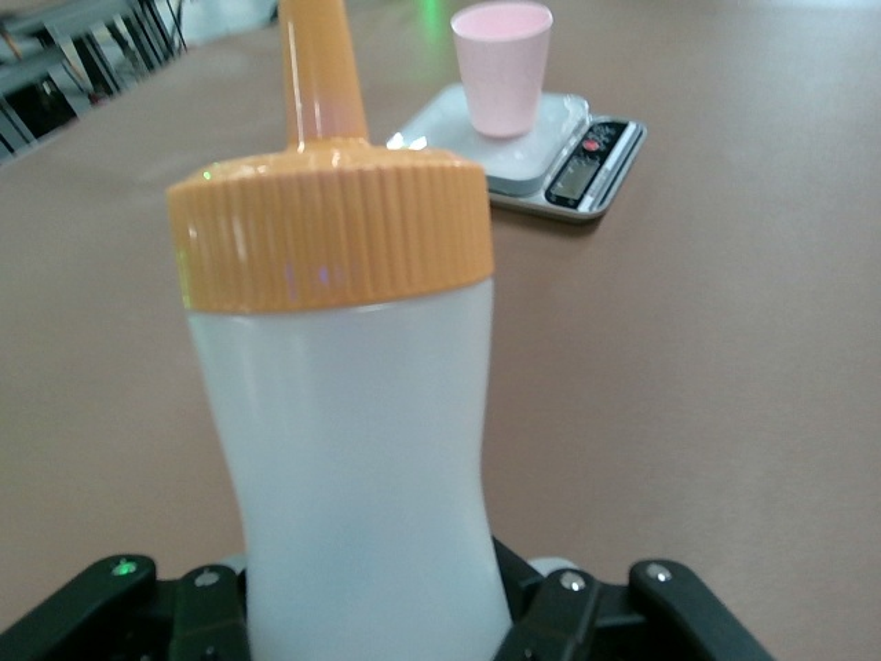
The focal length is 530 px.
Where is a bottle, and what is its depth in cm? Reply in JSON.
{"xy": [335, 255], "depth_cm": 7.1}
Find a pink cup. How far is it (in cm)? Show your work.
Position in the image: (505, 97)
Edges: (460, 68), (544, 68)
Size in pixels = 544 - 460 = 84 px
Actual size ≈ 6.5 cm
Depth = focal length * actual size / size in pixels = 530 * 6.5 / 84 = 41.0 cm
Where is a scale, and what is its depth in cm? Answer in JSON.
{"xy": [565, 171], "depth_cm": 43.7}
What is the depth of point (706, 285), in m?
0.363
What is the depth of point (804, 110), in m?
0.496
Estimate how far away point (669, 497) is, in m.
0.269
